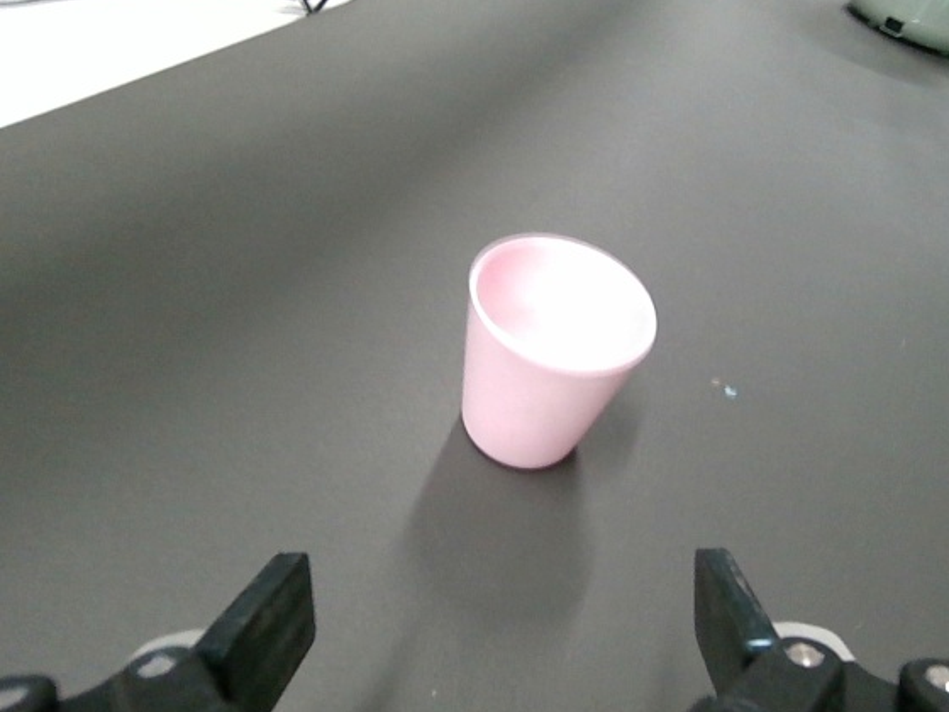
**How far should I advance the hand so its fingertips are level with the cup in m? Format: JSON**
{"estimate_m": 0.135}

**Compared with the jaws, is the cup on the left or the right? Format: JSON**
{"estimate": "right"}

**To have my jaws aim straight at the cup, which way in my camera view: up or down? Format: JSON**
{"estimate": "up"}

